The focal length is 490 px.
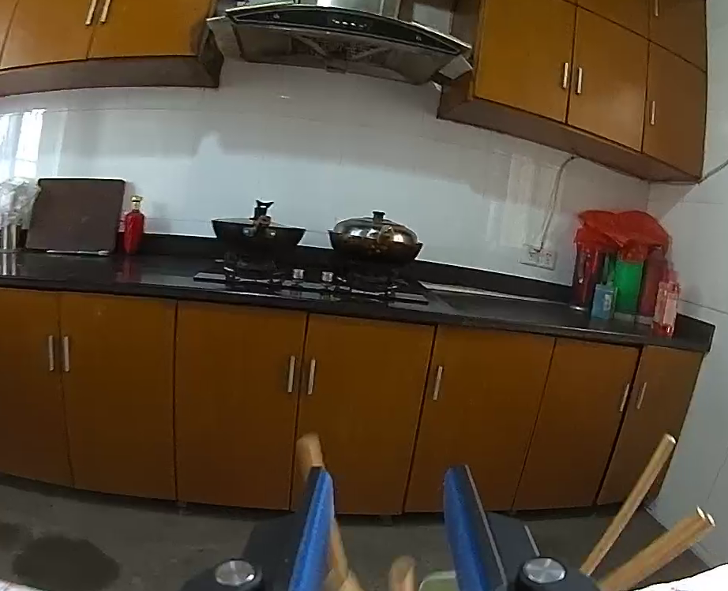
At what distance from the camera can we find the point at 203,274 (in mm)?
1509

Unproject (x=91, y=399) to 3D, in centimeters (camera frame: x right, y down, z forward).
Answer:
(-83.7, 29.0, 129.3)

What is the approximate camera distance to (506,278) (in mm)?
2022

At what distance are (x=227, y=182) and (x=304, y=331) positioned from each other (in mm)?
801

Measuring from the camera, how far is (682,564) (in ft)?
4.410

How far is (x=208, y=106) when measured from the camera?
5.785 feet

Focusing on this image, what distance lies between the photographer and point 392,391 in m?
1.435

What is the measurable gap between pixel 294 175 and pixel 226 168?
26.9 centimetres

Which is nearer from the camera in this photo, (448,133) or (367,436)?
(367,436)

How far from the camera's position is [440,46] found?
56.00 inches

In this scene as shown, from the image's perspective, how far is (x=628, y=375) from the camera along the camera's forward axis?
1553 millimetres

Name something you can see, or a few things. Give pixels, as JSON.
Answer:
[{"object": "kitchen counter", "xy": [155, 271]}]

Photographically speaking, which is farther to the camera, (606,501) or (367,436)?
(606,501)

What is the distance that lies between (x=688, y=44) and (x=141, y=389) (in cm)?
255.0

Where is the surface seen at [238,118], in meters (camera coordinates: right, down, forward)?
(-0.493, -0.707, 1.789)

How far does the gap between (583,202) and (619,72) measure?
2.141ft

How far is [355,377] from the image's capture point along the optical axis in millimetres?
1410

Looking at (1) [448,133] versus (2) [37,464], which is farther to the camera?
(1) [448,133]
